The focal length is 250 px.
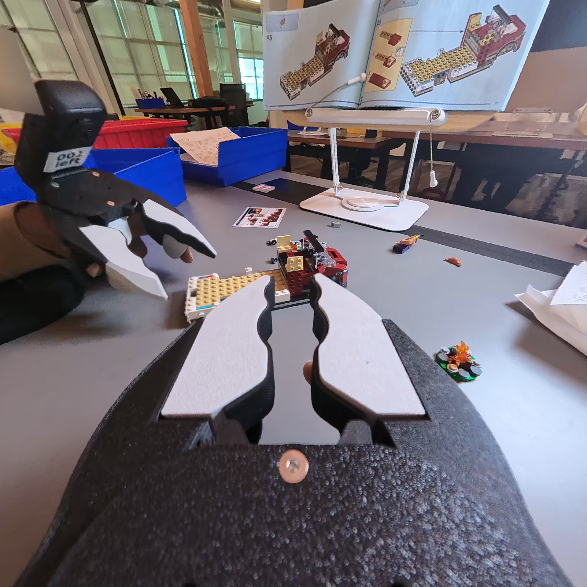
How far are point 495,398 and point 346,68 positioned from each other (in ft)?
1.465

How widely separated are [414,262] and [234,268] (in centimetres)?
24.7

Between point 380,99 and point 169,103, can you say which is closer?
point 380,99

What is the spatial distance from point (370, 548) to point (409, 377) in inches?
1.67

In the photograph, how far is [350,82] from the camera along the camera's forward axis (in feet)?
1.175

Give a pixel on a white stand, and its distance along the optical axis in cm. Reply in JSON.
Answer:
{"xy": [365, 203], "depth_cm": 48.6}

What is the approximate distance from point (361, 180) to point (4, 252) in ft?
8.591

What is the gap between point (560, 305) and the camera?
20.6 cm

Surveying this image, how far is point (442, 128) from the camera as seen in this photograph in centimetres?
34.3

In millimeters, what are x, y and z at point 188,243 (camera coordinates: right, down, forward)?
(-120, -57, 282)

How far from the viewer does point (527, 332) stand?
0.775ft

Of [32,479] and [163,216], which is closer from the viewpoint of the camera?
[32,479]

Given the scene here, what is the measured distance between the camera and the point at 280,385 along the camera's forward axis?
7.85 inches

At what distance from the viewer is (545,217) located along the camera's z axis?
2080 mm

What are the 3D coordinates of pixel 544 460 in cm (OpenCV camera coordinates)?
(15.8, 10.5, 15.5)

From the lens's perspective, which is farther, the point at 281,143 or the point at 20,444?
the point at 281,143

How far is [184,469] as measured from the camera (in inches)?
1.93

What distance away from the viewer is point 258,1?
4.521m
